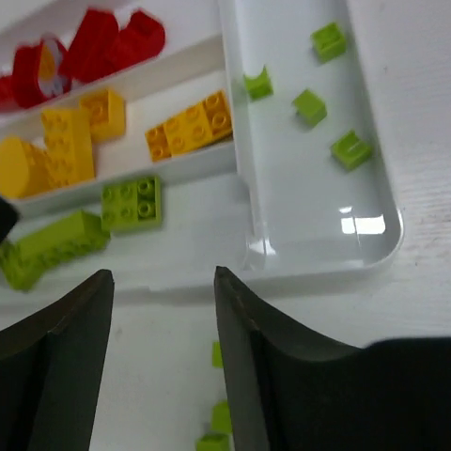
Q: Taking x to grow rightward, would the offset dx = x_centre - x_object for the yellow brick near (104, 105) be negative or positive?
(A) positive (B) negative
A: (A)
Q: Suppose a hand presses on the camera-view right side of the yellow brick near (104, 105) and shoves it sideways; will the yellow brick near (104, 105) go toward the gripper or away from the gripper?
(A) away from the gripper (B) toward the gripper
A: (A)
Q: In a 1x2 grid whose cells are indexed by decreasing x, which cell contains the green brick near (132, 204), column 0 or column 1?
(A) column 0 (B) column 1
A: (B)
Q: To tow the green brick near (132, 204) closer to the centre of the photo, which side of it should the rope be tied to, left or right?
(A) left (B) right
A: (B)
